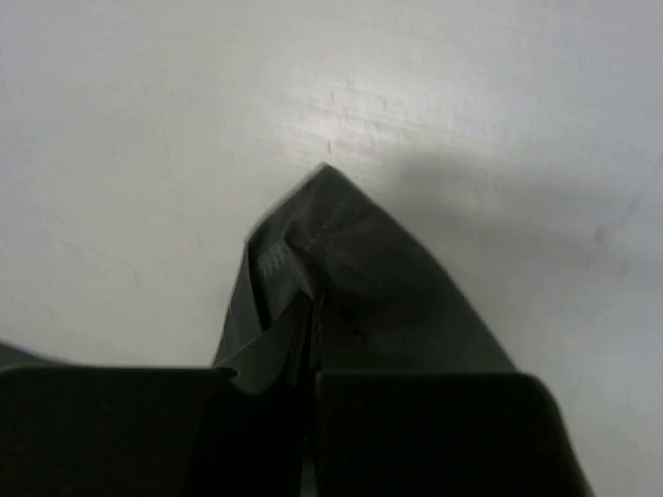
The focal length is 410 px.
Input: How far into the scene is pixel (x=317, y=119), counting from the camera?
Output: 0.142 meters
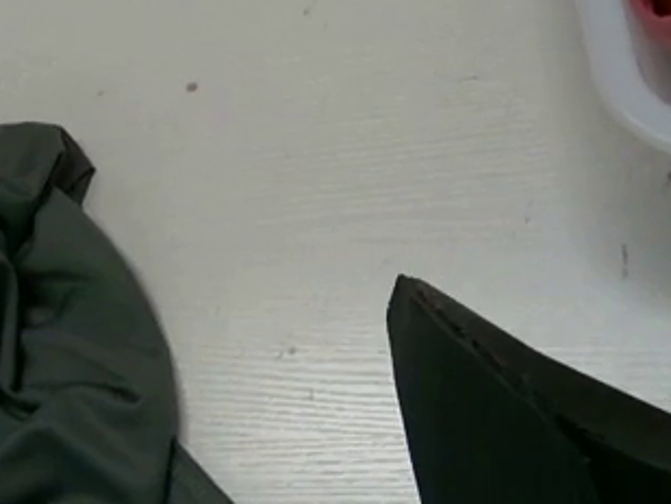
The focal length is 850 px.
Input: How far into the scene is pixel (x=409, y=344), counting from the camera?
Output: 0.144 meters
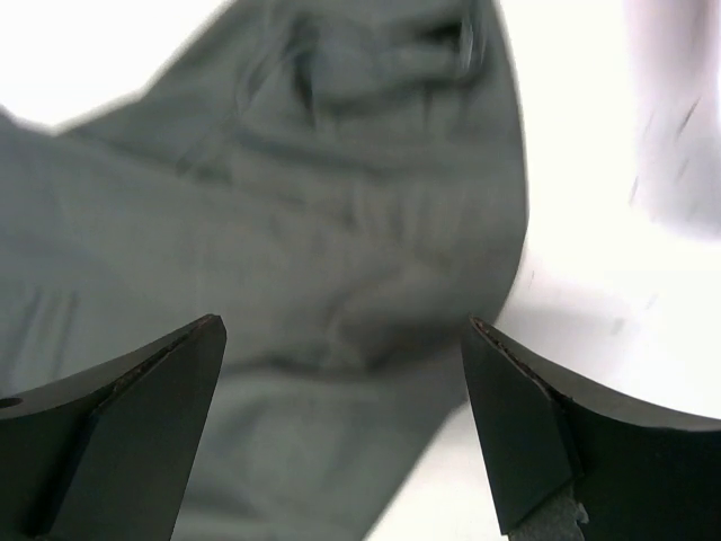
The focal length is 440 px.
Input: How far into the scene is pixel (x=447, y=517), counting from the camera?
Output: 0.278 meters
